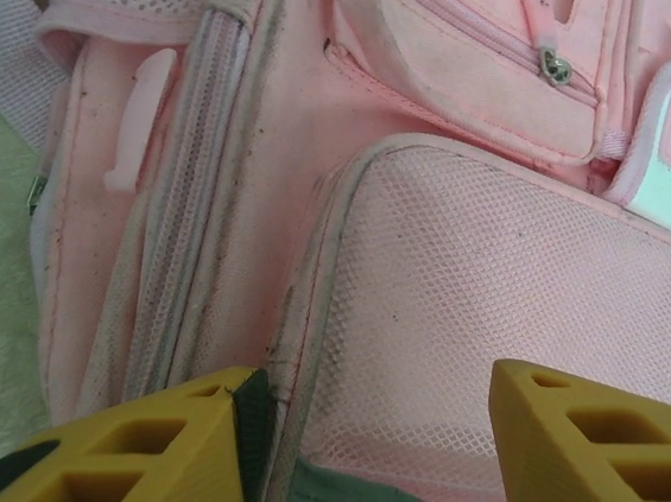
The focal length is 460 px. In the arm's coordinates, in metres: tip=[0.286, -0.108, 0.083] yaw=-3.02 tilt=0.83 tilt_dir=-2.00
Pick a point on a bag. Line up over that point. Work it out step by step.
Bag: at (492, 278)
Going straight down, the gripper lands at: (347, 377)
Gap right in the image ≈ 0.042 m
Gap up in the image ≈ 0.024 m
Image right, in the arm's axes = (cos(yaw), sin(yaw)) = (cos(-3.02), sin(-3.02)) = (-0.993, -0.121)
Image up, in the arm's axes = (-sin(yaw), cos(yaw)) = (0.121, -0.993)
Move = gap right × image right + gap up × image up = 0.042 × (-0.993, -0.121) + 0.024 × (0.121, -0.993) = (-0.039, -0.029) m
Goal = tip + move = (0.286, -0.108) + (-0.039, -0.029) = (0.247, -0.137) m
Length of the move = √((-0.039)² + (-0.029)²) = 0.049 m
Already lined up (within 0.02 m)? 0.049 ≥ 0.02, so no
